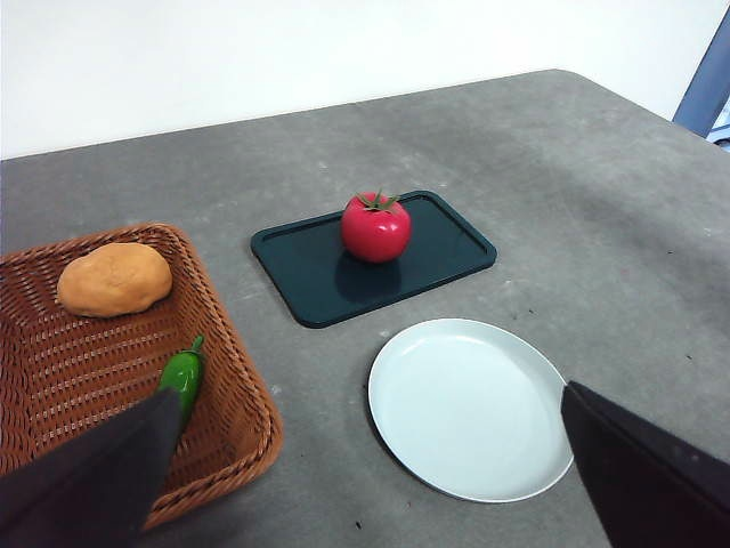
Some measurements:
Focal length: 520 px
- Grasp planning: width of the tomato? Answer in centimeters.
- 7.9 cm.
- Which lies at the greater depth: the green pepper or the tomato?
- The tomato.
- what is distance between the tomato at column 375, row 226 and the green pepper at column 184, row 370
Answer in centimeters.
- 24.3 cm.
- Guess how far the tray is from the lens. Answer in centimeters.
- 57.6 cm.
